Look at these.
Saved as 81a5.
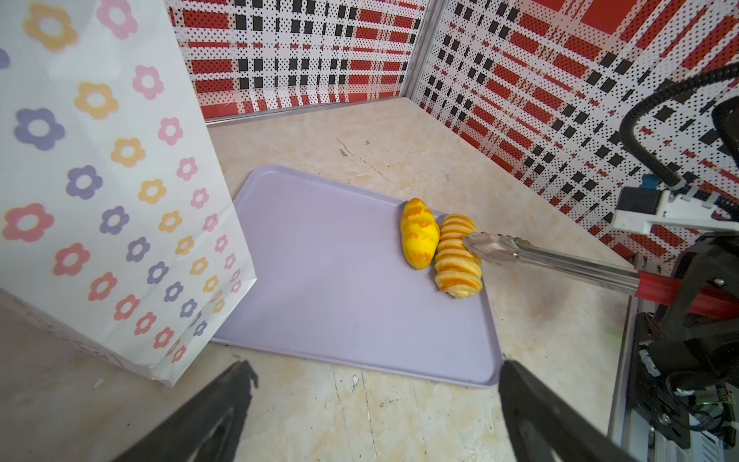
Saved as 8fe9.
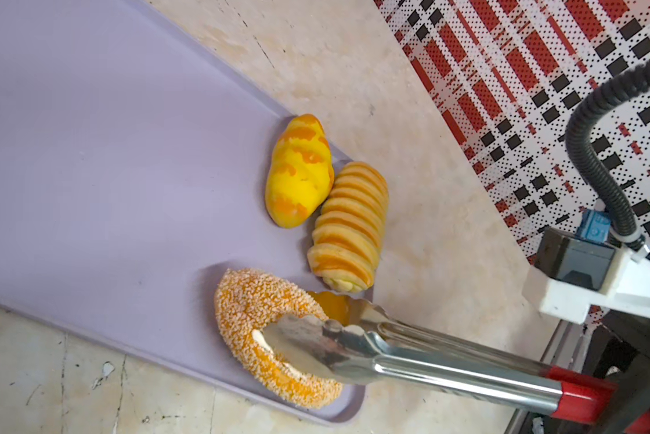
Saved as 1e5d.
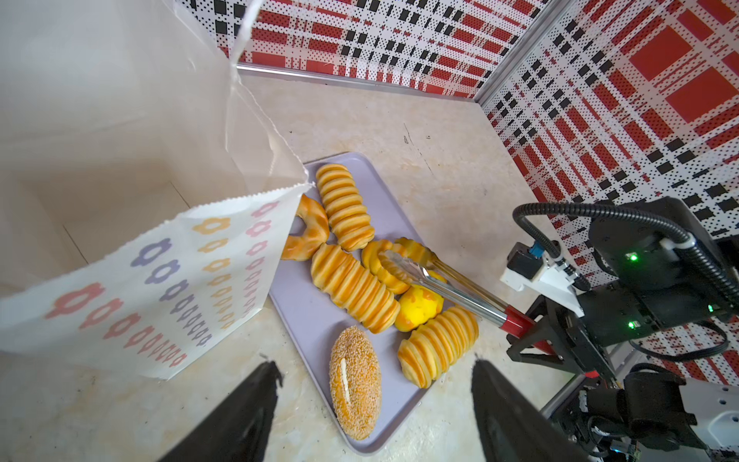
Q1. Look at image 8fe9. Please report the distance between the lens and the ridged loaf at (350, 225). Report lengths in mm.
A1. 353 millimeters

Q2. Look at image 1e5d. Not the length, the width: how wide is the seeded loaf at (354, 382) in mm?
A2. 60 millimeters

